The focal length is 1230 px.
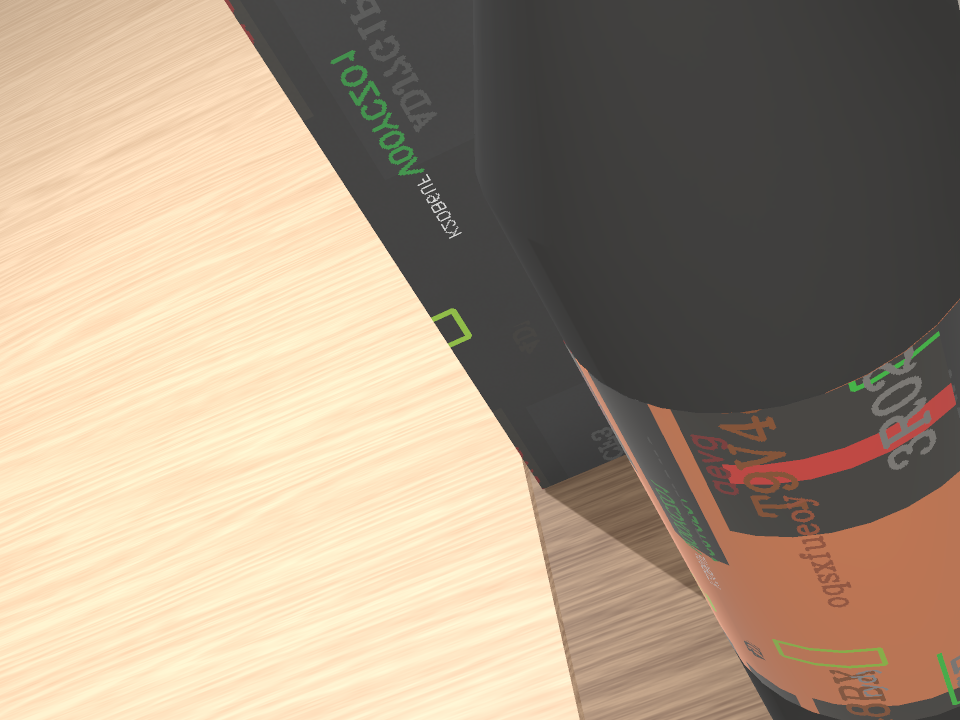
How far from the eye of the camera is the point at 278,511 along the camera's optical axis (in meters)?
1.464

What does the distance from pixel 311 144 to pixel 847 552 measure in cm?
184.9

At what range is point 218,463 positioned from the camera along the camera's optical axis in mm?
1567

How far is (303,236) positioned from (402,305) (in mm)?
283

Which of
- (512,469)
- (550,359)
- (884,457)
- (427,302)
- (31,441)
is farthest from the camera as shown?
(31,441)

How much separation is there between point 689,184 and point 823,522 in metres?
0.076

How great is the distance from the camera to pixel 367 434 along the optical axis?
4.879 feet

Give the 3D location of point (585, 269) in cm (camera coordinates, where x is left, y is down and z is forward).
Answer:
(-1.5, -1.3, 17.7)

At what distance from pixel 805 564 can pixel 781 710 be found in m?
0.081

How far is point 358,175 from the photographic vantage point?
305mm

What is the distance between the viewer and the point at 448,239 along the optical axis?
323 millimetres

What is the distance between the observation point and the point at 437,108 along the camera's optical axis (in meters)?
0.296

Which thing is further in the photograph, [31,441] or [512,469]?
[31,441]

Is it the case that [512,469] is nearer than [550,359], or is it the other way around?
[550,359]

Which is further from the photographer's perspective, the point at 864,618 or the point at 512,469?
the point at 512,469

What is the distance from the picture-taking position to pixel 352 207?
5.981 feet

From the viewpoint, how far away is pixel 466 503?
1.349 metres

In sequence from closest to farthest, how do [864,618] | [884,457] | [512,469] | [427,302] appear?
[884,457]
[864,618]
[427,302]
[512,469]

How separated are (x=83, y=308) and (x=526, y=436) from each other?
5.592 feet

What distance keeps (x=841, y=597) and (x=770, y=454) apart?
0.150ft

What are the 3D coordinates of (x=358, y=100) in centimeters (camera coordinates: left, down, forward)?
(2.9, -6.2, 29.1)

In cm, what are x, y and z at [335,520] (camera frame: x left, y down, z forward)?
(16.7, 18.5, 141.5)

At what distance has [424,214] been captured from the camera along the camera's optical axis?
0.316 m
